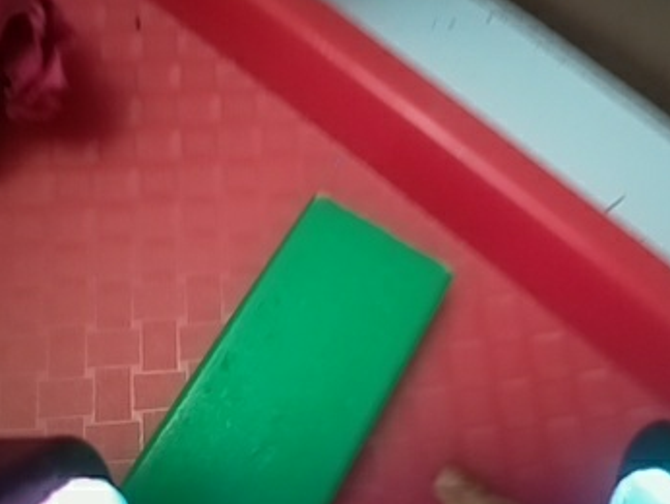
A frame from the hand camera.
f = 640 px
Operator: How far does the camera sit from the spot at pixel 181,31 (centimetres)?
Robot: 13.9
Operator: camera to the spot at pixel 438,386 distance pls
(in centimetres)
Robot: 12.0
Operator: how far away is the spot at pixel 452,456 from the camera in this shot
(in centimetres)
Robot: 11.6
